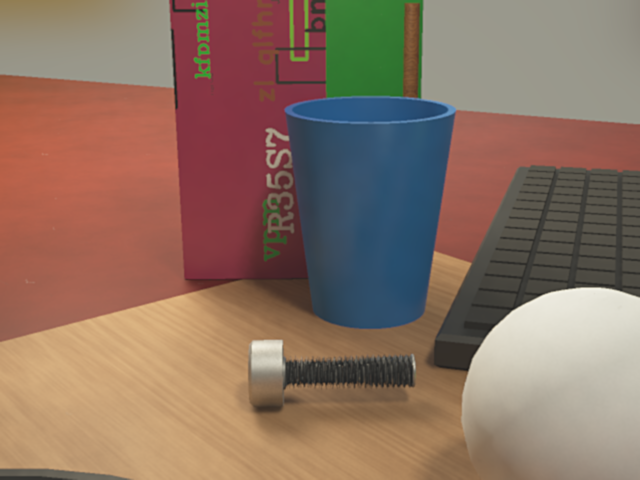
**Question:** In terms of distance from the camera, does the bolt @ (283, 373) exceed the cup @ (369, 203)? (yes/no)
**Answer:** No

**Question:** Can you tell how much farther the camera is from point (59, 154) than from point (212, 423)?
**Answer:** 0.429 m

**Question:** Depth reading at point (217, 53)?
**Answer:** 0.420 m

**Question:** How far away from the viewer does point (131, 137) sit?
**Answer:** 0.810 m

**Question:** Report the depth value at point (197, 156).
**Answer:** 0.434 m

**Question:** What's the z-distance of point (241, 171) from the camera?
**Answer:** 0.436 m

